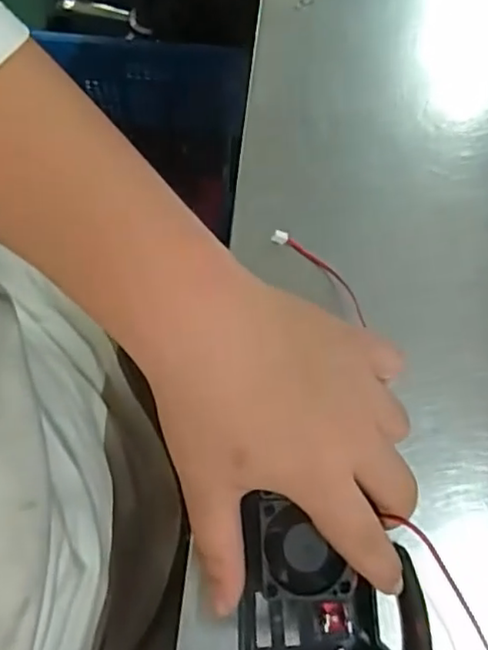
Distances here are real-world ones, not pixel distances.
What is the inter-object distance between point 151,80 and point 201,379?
826 mm

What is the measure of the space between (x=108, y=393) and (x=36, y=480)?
0.479 feet

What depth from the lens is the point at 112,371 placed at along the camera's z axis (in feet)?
1.552

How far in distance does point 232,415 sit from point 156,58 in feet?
2.677

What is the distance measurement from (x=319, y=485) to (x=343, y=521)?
2.2cm

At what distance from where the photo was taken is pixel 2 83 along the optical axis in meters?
0.265

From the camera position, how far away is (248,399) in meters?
0.258

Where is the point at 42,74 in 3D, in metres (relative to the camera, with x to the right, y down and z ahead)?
(-0.101, -0.126, 0.286)

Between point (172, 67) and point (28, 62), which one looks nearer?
point (28, 62)

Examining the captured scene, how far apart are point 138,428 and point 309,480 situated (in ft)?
0.801

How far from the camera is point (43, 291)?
0.466m

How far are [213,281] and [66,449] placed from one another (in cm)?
17.9

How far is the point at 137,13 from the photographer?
1.096 meters

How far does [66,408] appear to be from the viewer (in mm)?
406

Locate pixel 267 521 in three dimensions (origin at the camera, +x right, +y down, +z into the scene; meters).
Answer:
(0.010, 0.085, 0.282)

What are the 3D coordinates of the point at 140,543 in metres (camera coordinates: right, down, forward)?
(-0.076, 0.155, 0.466)

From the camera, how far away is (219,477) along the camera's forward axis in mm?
259

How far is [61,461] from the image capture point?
0.371m

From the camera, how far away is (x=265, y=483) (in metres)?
0.258
